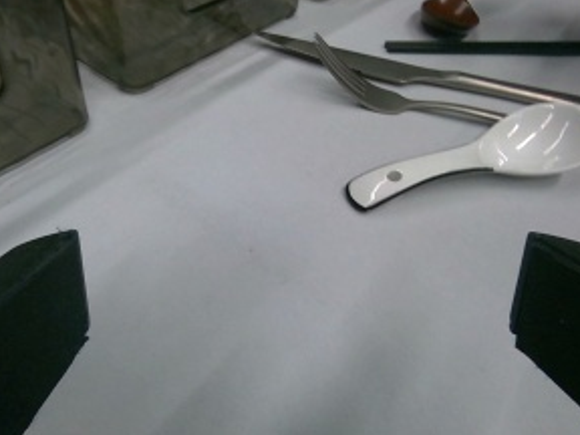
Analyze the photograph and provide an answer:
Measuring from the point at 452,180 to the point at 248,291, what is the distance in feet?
0.379

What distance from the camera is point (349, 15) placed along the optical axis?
12.37 inches

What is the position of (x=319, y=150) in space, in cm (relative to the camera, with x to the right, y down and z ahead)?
(1.4, -3.2, 21.1)

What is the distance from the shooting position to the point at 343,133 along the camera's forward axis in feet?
0.727

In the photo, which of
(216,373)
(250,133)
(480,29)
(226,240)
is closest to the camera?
(216,373)

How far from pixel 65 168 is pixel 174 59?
8.5 centimetres

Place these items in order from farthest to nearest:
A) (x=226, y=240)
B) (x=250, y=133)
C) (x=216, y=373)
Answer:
(x=250, y=133)
(x=226, y=240)
(x=216, y=373)

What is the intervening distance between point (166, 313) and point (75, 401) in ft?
0.122

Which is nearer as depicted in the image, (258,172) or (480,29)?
(258,172)

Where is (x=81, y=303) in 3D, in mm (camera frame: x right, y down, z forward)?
(-40, 16, 80)

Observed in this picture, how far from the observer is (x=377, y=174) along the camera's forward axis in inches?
7.51

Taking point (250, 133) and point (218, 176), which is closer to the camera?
point (218, 176)

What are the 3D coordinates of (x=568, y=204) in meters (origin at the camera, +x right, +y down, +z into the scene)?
(0.130, -0.006, 0.212)

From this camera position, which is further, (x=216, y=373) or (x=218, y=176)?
(x=218, y=176)

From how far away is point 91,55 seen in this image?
0.216m

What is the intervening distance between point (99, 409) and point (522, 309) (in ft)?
0.364

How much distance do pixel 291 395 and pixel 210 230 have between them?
0.069 metres

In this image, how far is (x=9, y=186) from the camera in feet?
0.549

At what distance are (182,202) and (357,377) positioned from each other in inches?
3.71

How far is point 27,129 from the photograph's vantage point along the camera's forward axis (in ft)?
0.554

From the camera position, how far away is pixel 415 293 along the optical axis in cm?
16.6

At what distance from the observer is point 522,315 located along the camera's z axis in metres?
0.080

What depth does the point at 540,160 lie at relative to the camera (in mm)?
214
